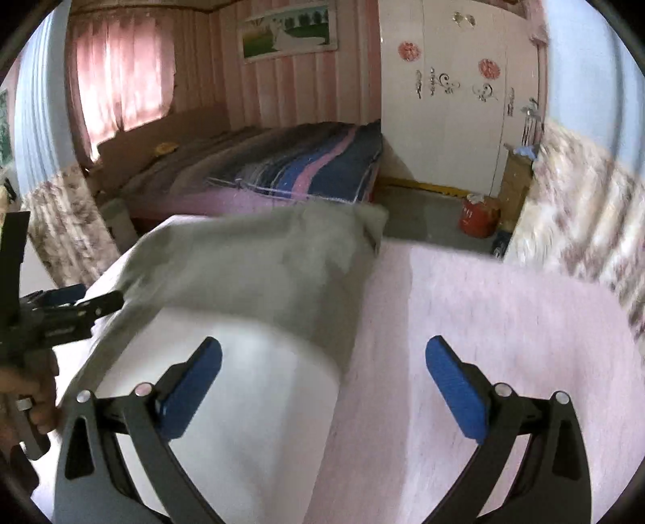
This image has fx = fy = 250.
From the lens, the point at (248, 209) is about 1.31 metres away.
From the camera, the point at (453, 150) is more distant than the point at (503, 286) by 1.65 metres.
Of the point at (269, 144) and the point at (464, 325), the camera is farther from the point at (269, 144).
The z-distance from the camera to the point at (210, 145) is 2.08 metres.
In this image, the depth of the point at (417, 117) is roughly 1.86 metres.
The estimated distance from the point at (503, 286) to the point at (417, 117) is 2.18 metres.
